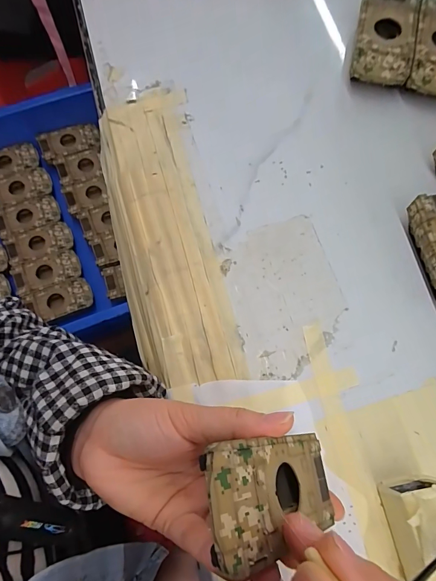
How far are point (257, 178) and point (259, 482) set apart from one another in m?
0.259

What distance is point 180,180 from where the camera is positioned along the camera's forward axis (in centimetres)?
32.6

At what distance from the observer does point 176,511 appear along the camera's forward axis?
16.9 centimetres

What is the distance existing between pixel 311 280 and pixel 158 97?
22.4 cm

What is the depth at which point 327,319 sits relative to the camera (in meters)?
0.273

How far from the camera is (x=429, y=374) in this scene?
10.09 inches

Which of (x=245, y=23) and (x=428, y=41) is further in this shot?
(x=245, y=23)

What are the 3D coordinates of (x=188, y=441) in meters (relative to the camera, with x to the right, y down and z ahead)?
(-0.015, 0.082, 0.170)

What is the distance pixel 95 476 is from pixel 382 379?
0.210 metres

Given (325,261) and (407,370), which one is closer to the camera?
(407,370)

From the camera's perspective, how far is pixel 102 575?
226 mm

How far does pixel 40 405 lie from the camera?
0.190 m

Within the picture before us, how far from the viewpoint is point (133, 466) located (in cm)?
18.1

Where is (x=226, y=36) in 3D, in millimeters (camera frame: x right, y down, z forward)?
(8, -251, 420)

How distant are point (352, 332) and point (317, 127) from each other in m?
0.194

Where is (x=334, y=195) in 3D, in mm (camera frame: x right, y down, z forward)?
(100, -73, 320)

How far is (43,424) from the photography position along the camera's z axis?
0.594 ft

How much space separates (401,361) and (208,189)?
21.3 cm

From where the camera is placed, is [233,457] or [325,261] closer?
[233,457]

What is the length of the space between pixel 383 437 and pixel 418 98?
0.991 feet

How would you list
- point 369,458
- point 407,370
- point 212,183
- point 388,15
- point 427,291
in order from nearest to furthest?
1. point 369,458
2. point 407,370
3. point 427,291
4. point 212,183
5. point 388,15

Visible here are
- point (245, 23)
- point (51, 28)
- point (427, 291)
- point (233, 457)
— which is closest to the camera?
point (233, 457)

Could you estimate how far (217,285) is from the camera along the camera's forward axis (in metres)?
0.282
